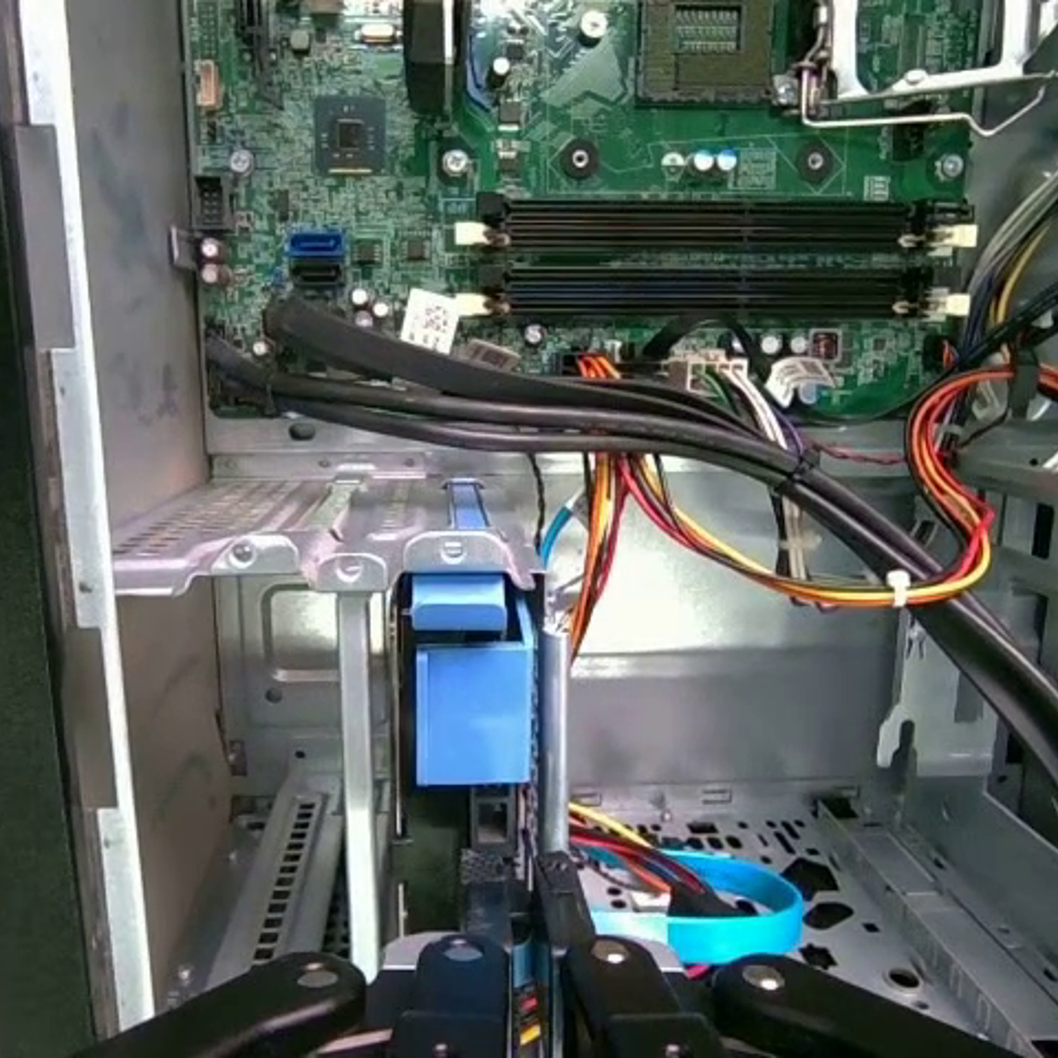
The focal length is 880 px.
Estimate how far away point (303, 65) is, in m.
0.264
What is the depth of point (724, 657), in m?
0.324
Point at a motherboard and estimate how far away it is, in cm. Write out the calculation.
Pixel: (563, 177)
Edges: (195, 208), (964, 208)
Apparent span = 964 − 195 = 769 px
Real span ≈ 23.8 cm
Depth = focal length × real span / apparent span = 880 × 23.8 / 769 = 27.2 cm
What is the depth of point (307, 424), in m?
0.294
